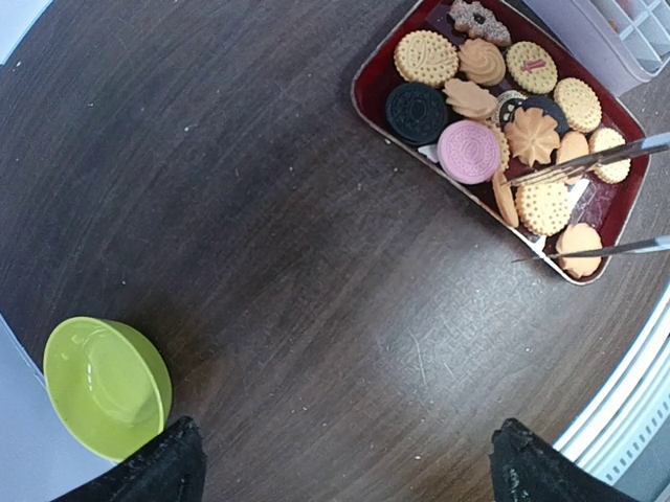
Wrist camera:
In tool terms, how much left/right and up/down until the tool tip points at the flower-shaped cookie at x=534, y=138? Answer in millimetres. Digits only. Count right and up as positive.
(134, 78)
you're the gripper. is the red tray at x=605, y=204 less than 200 mm from your fingertips?
no
Fingertips: closer than 100 mm to the green bowl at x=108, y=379?
no
How far is the flower-shaped cookie at x=534, y=138 beyond where the jaws currently end, along the gripper axis? Answer in millimetres. Digits only.
174
